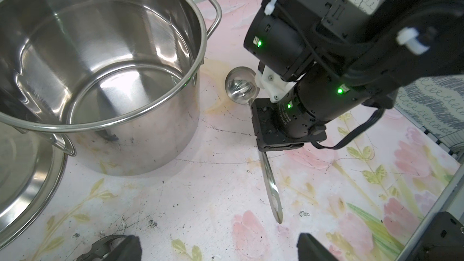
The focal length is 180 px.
Would the round steel lid at (12, 175) remain out ahead of the end effector after it moves 0.3 metres forward?
no
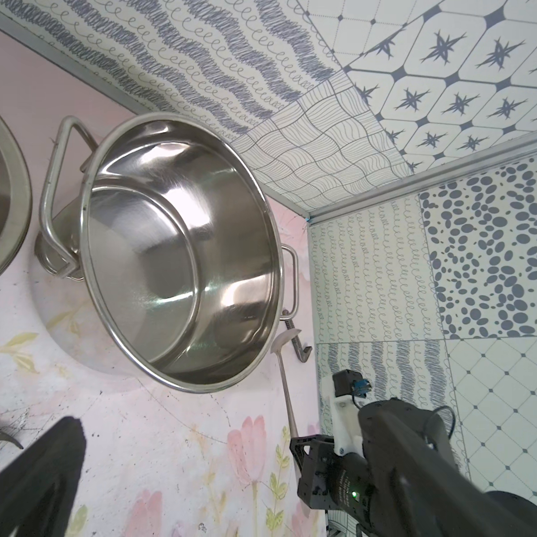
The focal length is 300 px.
Would the steel pot at (165, 236) remain out ahead of the end effector after it moves 0.8 metres forward?
no
